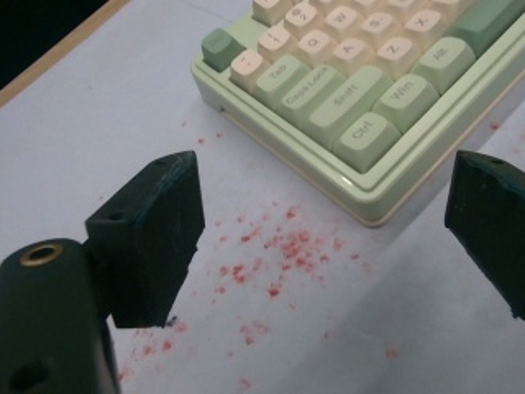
Is the keyboard seen at (361, 84) most distant from the left or right edge of the photo?
Answer:
Left
Would a robot that believes the Ctrl key seen at (371, 135) is further right than the green spacebar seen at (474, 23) in this view be mistaken?
Answer:
Yes
Reading this photo right to left, which comes first, the Ctrl key seen at (371, 135) or the green spacebar?
Answer:
The green spacebar
Would the keyboard seen at (361, 84) appear on the right or left if this photo were shown mirrored?
Answer:
Left
